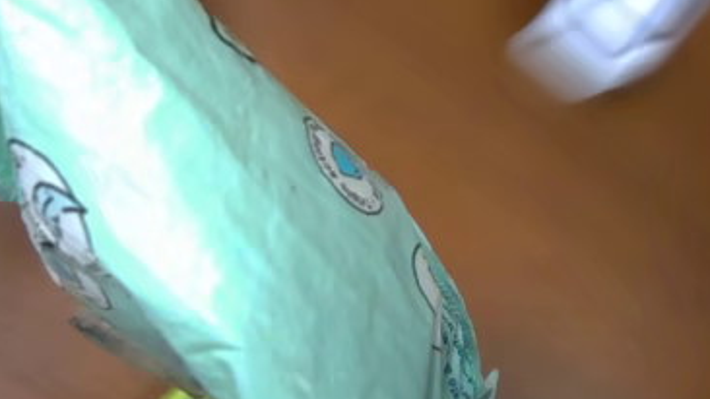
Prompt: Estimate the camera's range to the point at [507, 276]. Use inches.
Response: Close to 20.6 inches.

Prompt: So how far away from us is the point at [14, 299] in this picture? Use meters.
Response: Depth: 0.428 meters.

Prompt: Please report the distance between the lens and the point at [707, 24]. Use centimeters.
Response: 60.8 centimeters.

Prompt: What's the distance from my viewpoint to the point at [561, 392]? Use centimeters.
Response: About 52.7 centimeters.

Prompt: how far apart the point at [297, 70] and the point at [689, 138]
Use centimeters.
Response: It comes to 38.1 centimeters.

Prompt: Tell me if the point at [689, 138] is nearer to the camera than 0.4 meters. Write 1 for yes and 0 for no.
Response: 0

